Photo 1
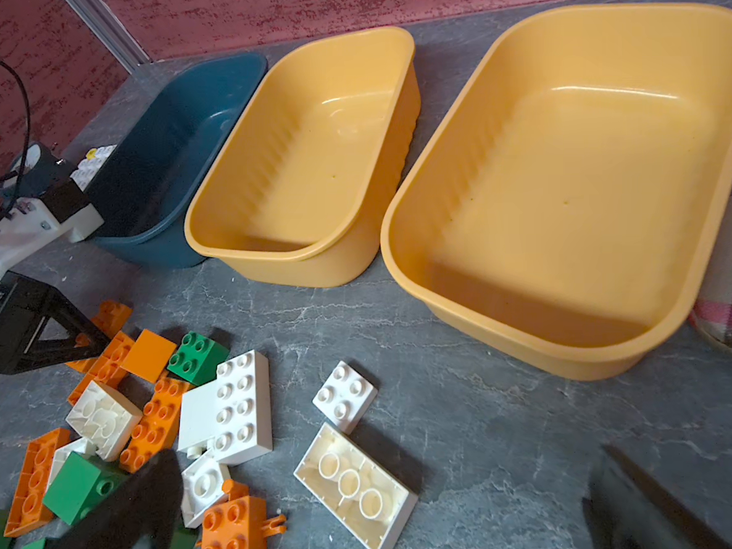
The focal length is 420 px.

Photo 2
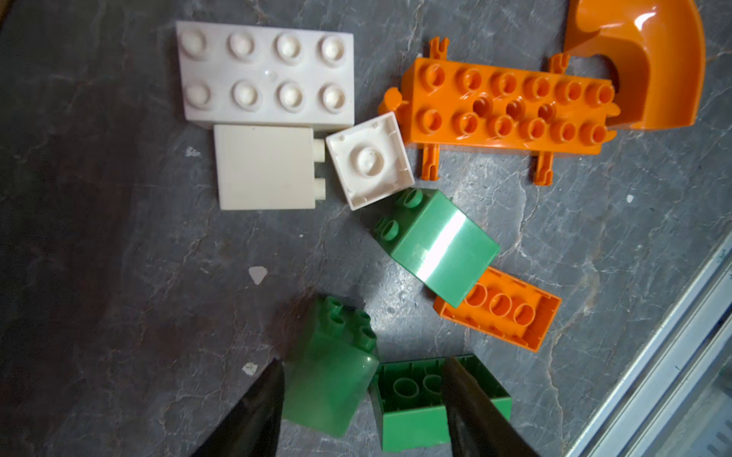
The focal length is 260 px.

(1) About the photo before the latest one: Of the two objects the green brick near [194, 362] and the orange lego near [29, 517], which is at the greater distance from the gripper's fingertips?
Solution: the orange lego
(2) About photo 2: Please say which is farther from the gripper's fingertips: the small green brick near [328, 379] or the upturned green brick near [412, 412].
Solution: the upturned green brick
